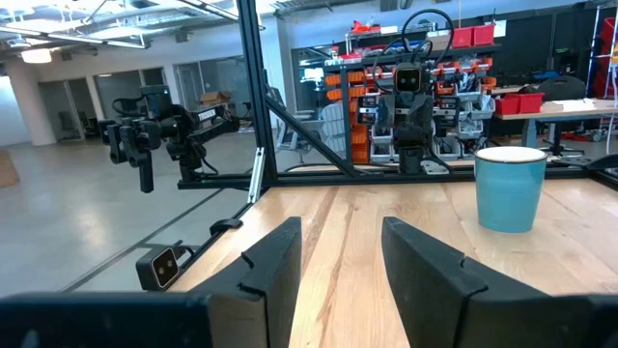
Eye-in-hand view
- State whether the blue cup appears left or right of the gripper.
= right
